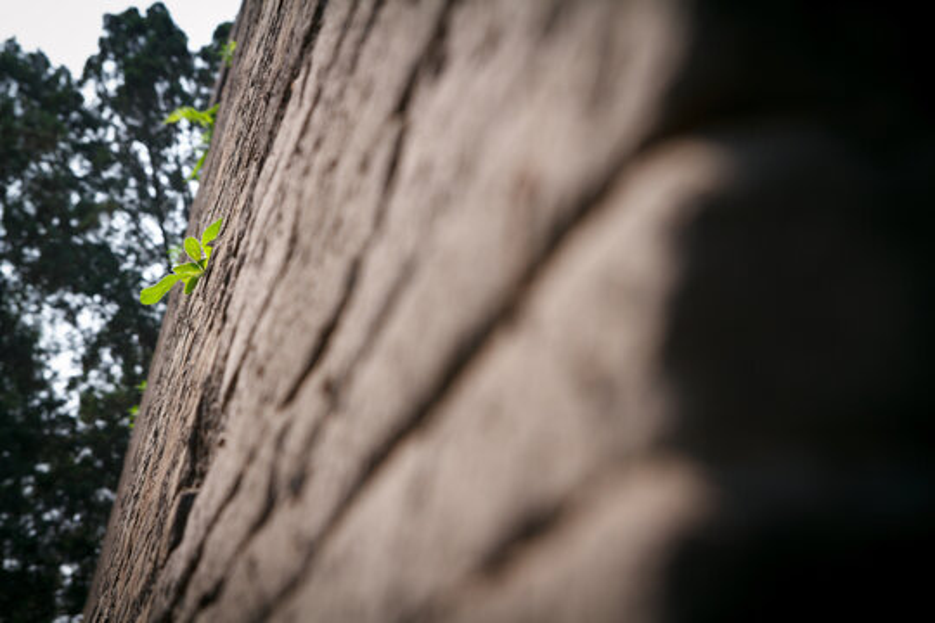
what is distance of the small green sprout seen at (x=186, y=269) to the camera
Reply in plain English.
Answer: Along the camera's viewing axis, the small green sprout seen at (x=186, y=269) is 17.9 in out.
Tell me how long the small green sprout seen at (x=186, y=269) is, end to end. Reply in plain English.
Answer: The longest measurement of the small green sprout seen at (x=186, y=269) is around 3.0 in.
